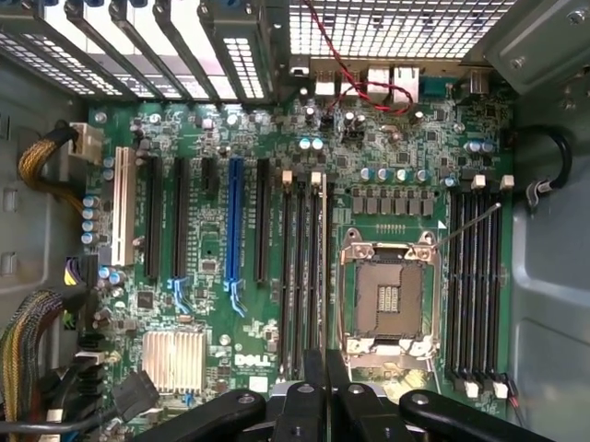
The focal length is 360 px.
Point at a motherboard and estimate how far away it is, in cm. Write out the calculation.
Position in the image: (261, 235)
Edges: (100, 267), (510, 250)
Size in pixels = √((510 − 100)² + (267 − 250)²) = 410 px
Physical size ≈ 30.8 cm
Distance from the camera = focal length × physical size / size in pixels = 360 × 30.8 / 410 = 27.0 cm
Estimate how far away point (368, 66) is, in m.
0.247
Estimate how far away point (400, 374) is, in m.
0.272
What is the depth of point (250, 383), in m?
0.273
